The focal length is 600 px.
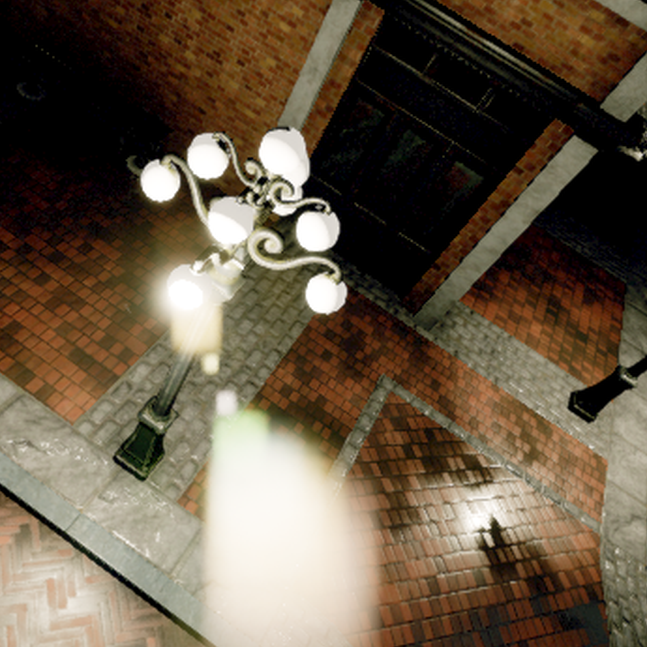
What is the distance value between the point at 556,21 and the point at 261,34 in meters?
3.23

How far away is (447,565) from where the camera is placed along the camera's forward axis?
657 centimetres

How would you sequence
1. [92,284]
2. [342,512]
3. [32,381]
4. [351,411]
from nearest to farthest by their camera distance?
[32,381] → [342,512] → [92,284] → [351,411]

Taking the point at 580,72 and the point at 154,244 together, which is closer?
the point at 580,72

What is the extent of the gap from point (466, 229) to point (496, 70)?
188 cm

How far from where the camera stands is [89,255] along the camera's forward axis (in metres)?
7.09

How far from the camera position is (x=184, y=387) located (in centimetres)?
646

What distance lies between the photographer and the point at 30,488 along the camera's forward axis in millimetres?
4928

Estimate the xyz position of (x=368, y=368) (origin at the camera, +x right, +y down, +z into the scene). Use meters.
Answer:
(0.53, 0.63, 8.06)

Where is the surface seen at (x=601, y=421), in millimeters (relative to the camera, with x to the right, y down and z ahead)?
(3944, 1497, 9557)

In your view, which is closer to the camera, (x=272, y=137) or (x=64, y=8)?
(x=272, y=137)

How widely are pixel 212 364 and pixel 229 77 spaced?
155 inches

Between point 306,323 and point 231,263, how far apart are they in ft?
14.0

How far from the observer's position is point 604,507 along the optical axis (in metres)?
8.35

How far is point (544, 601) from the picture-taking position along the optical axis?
694 cm

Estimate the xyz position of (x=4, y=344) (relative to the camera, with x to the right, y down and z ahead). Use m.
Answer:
(-3.32, 0.21, 5.77)

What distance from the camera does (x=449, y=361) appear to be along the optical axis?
8913 mm

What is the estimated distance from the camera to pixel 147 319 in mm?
6867

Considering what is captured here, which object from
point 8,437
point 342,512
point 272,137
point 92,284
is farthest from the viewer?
point 92,284

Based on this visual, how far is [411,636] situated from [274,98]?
6.57 meters

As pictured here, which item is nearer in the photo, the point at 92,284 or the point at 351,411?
the point at 92,284

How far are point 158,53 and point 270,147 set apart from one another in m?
6.11

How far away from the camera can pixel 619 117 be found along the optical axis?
22.8ft
